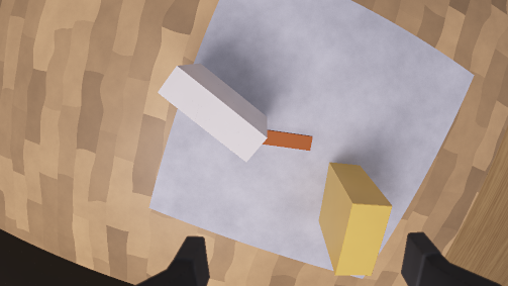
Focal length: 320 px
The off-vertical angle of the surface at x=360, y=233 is 90 deg.
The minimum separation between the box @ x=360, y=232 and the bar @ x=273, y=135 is 4 cm.
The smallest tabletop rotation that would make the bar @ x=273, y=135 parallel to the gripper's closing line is 10 deg.
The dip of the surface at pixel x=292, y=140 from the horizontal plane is 0 deg.
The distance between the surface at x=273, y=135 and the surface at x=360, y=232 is 19 cm.
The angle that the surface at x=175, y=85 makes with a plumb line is 90 deg.
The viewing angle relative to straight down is 15 deg.
